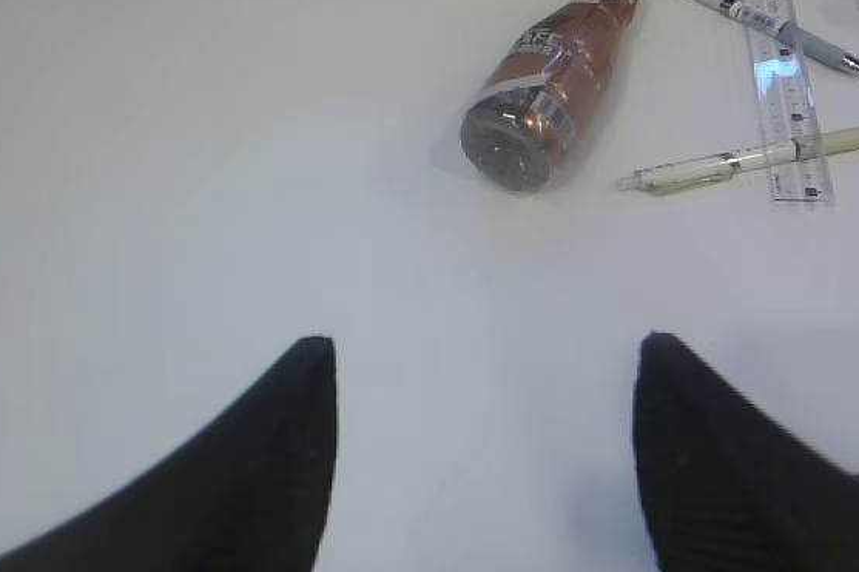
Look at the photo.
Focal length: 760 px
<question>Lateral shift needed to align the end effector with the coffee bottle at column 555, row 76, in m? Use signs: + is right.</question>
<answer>+0.038</answer>
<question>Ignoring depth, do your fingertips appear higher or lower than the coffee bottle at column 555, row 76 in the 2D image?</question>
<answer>lower</answer>
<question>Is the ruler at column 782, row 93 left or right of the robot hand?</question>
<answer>right</answer>
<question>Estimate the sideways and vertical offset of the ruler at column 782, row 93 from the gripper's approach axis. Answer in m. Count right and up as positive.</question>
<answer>[+0.172, -0.032]</answer>
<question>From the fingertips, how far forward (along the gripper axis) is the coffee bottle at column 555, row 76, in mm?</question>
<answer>278</answer>
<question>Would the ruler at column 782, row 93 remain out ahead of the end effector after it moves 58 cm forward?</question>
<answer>nope</answer>
